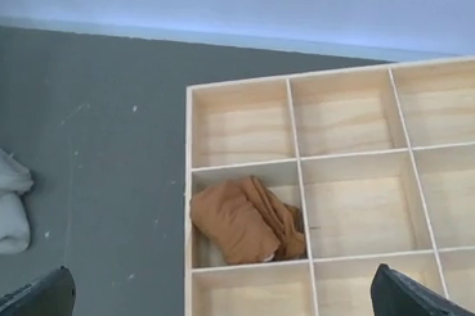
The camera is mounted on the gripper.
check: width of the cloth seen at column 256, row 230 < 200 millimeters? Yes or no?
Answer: yes
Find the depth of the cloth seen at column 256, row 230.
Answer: About 457 millimeters.
